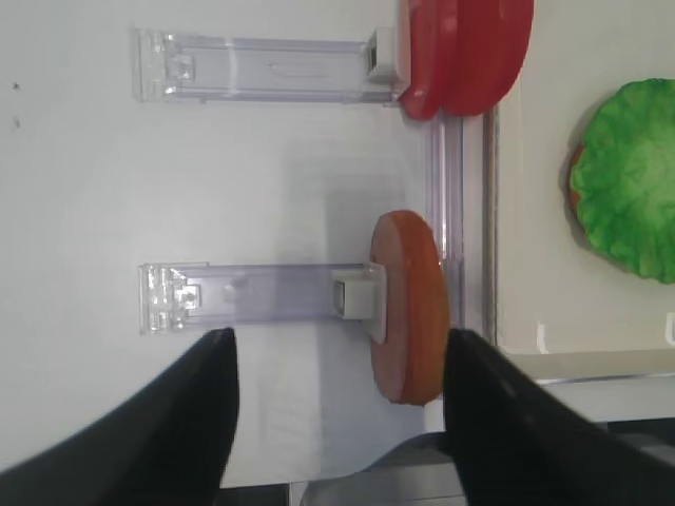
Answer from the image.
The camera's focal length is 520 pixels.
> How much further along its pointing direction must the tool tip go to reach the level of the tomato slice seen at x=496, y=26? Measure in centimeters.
15.2 centimeters
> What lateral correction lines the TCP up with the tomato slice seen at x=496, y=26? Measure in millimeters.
72 millimeters right
